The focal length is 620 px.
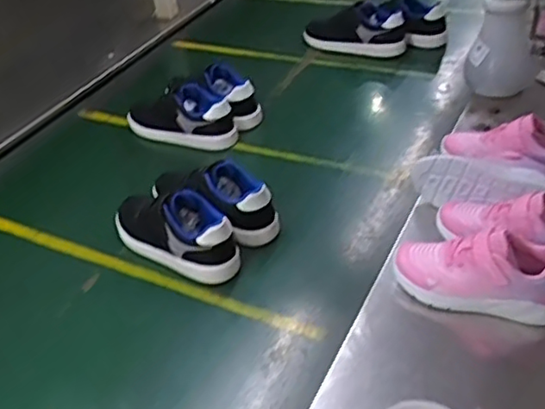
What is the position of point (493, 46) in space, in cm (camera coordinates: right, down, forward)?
(37.2, -26.7, 106.3)

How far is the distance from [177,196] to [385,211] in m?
0.31

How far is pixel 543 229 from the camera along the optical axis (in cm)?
71.7

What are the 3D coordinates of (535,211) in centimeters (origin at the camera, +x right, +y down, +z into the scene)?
(30.7, 0.9, 74.0)

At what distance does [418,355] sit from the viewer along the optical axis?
69.8 cm

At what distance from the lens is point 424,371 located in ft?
2.24

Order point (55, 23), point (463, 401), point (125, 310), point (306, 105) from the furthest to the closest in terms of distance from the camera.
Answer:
point (55, 23), point (306, 105), point (125, 310), point (463, 401)

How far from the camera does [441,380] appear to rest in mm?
676

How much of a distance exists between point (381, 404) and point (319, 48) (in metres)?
0.89

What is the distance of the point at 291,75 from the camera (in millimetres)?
1289

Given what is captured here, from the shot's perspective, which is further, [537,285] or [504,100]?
[504,100]

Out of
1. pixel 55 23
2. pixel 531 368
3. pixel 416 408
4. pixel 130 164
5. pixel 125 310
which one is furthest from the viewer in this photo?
pixel 55 23

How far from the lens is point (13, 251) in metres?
0.93

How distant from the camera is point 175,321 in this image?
0.79m

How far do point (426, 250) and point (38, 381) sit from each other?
19.61 inches

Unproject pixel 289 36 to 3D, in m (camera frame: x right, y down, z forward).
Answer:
(0.039, -0.394, 1.460)

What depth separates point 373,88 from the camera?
4.258ft

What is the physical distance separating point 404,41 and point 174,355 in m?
0.85

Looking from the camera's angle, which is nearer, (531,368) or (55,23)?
(531,368)

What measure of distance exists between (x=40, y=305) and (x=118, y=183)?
0.949 feet

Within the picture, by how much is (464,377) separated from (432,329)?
7.3cm

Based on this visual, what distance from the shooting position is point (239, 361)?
0.75 meters

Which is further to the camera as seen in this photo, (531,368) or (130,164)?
(130,164)
